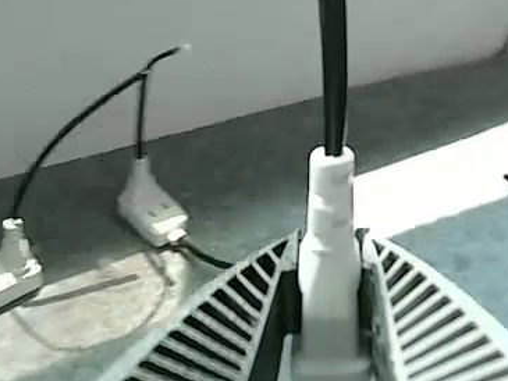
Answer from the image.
Input: If this image were projected onto a thin translucent screen, which side of the white plug @ x=6, y=276 would the white connector block @ x=148, y=209 seem to be on, right or left, to someone standing beside the projector?
Options: left | right
Output: right
Input: If the white plug @ x=6, y=276 drifted to the right in the image and the white connector block @ x=148, y=209 didn't move, would the two get closer horizontally?
Options: no | yes
Output: yes
Input: Suppose the image is a map with north at the top. Is the white connector block @ x=148, y=209 north of the white plug @ x=6, y=276?
Options: no | yes
Output: yes
